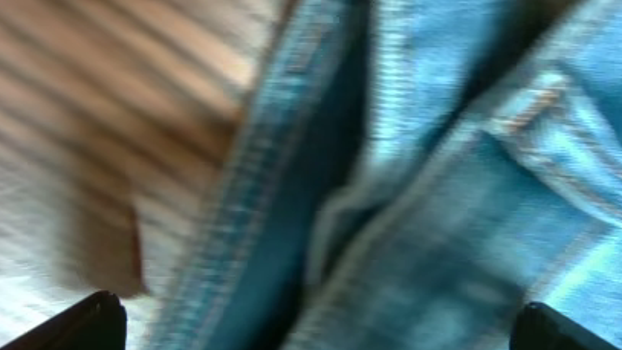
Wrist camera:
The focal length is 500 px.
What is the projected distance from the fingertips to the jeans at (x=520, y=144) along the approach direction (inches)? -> 0.7 in
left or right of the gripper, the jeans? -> Right
